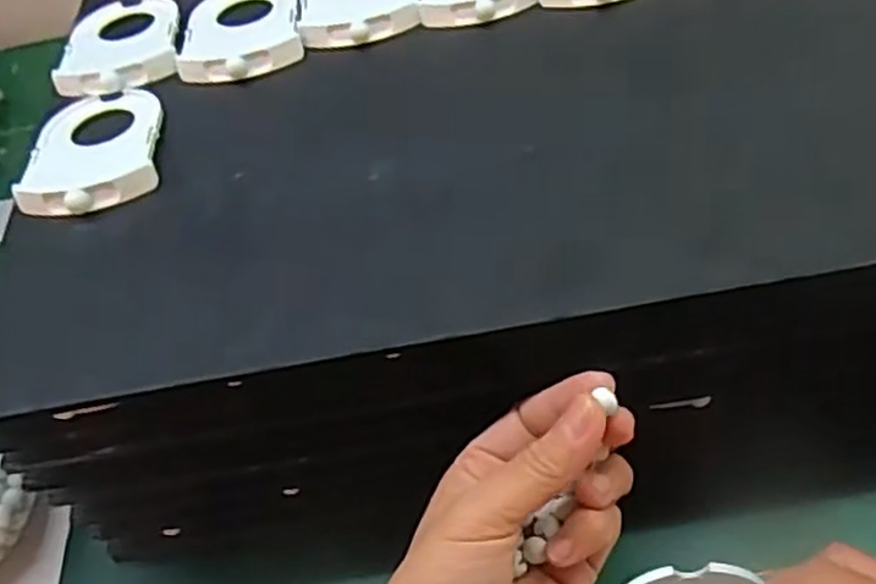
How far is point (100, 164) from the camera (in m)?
0.36
